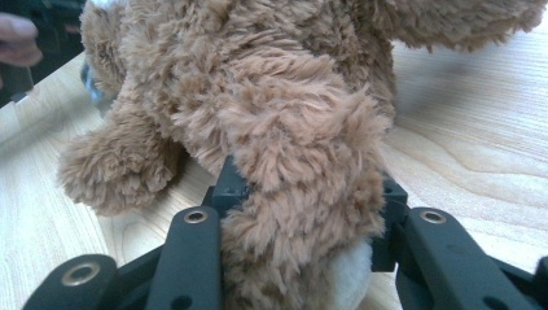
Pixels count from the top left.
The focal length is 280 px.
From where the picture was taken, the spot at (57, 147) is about 28.6 centimetres away.
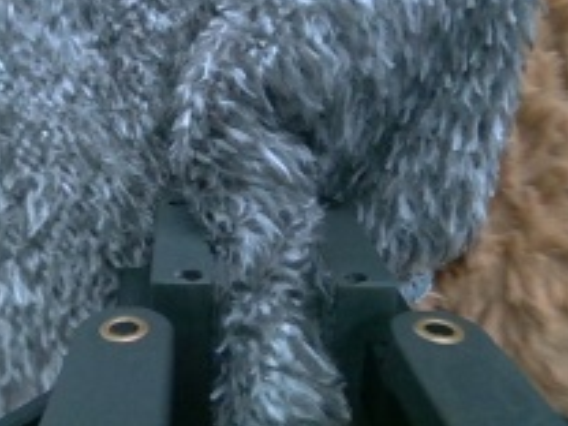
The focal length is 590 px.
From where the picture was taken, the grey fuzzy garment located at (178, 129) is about 9.8 centimetres away.
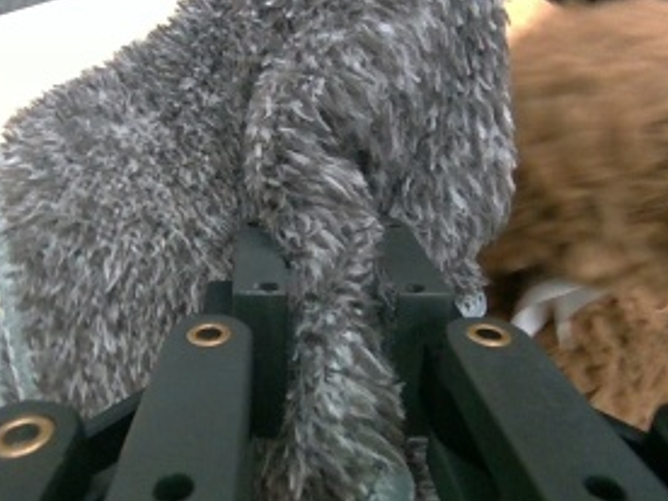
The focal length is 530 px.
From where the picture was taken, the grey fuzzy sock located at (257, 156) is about 9.9 centimetres away.
